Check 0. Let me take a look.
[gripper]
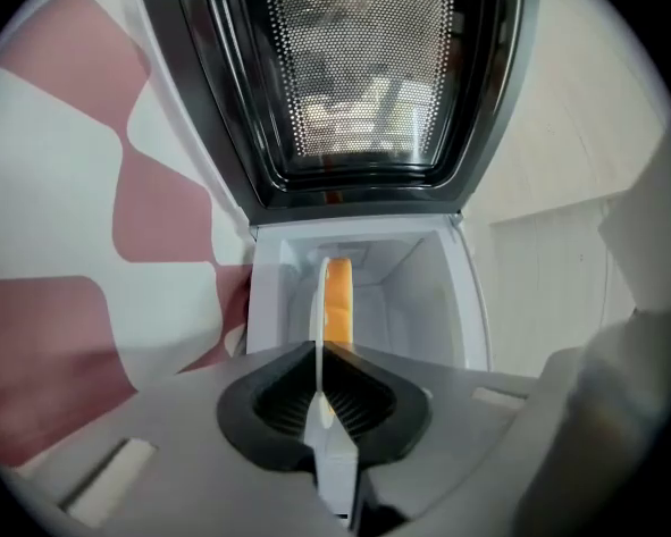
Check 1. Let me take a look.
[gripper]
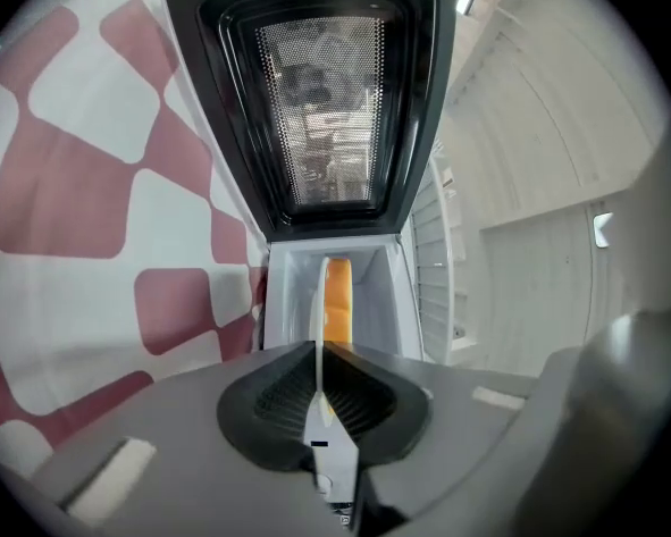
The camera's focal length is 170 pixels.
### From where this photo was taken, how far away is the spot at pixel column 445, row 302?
about 132.9 cm

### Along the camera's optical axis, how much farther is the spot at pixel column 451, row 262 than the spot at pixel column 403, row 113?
about 113.7 cm

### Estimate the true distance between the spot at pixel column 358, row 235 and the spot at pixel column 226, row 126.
about 23.7 cm

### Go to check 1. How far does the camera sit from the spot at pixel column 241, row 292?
about 21.1 cm

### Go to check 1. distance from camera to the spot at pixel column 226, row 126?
about 11.9 cm

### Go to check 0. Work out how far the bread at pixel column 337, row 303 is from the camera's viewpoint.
about 13.1 cm

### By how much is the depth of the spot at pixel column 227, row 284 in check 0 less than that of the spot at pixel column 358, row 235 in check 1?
14.3 cm

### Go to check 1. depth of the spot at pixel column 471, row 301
about 184.4 cm

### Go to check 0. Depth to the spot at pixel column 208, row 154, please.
about 9.4 cm

